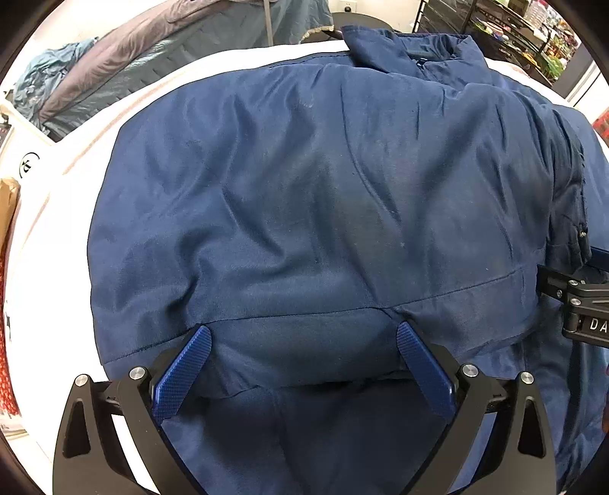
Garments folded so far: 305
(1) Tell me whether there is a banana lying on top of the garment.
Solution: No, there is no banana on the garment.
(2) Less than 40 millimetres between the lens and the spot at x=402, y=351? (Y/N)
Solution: N.
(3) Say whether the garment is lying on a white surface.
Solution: Yes, it is.
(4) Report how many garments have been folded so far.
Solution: 305 garments
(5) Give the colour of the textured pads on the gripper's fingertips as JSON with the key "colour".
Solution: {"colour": "blue"}
